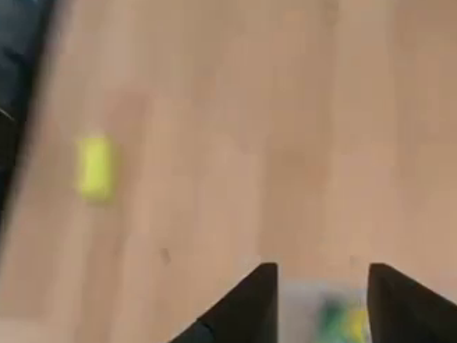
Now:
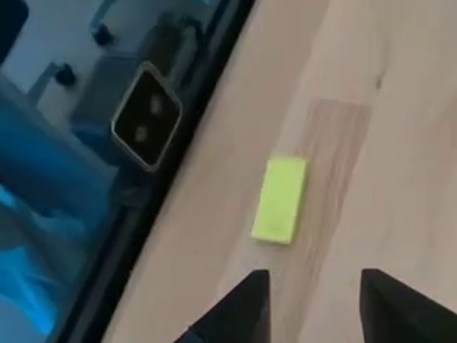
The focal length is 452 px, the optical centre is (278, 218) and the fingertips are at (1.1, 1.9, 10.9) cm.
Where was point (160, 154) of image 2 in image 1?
[3, 155]
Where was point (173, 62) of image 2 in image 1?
[0, 88]
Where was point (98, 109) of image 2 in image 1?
out of view
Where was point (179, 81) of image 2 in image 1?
[9, 102]
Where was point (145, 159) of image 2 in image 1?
out of view
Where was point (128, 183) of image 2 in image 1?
out of view
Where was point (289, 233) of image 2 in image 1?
[107, 193]
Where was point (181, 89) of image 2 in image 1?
[12, 106]
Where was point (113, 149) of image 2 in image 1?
out of view
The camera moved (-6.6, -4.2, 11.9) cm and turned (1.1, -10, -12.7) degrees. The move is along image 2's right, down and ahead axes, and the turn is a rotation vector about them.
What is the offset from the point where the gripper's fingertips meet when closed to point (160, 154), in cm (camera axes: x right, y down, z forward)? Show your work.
Same point in image 1: (3, 155)
Lens distortion: too large to triangulate
Depth by eye ≈ 24.3 cm
Right of the camera = (x - centre x) * depth / focal length = (160 - 278) * 24.3 / 452 = -6.3 cm
Down from the camera = (y - centre y) * depth / focal length = (154 - 218) * 24.3 / 452 = -3.4 cm
Offset = (right, down, depth) - fingertips = (-6.3, -3.4, 24.3) - (1.1, 1.9, 10.9) = (-7.4, -5.3, 13.4) cm
Between the fingers? no
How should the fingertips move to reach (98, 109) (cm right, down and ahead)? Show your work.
Same point in image 1: out of view, so can't triangulate
Depth by eye ≈ 21.0 cm
Right of the camera = (x - centre x) * depth / focal length = (98 - 278) * 21.0 / 452 = -8.4 cm
Down from the camera = (y - centre y) * depth / focal length = (109 - 218) * 21.0 / 452 = -5.1 cm
Offset = (right, down, depth) - fingertips = (-8.4, -5.1, 21.0) - (1.1, 1.9, 10.9) = (-9.5, -7.0, 10.1) cm
Between the fingers? no
